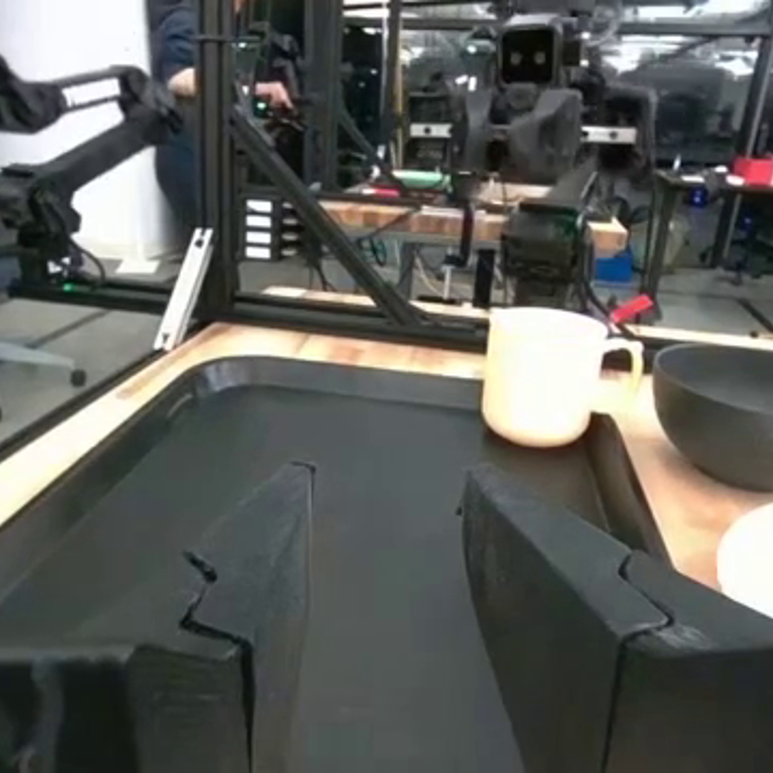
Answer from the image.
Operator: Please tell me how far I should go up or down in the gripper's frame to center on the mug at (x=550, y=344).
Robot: Down by 9.3 cm
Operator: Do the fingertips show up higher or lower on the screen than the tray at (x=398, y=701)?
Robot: Higher
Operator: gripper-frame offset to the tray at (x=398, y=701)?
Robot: Right by 1.6 cm, down by 18.9 cm and forward by 14.8 cm
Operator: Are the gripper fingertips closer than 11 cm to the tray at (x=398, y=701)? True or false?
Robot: False
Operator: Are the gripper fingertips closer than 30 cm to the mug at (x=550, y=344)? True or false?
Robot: False
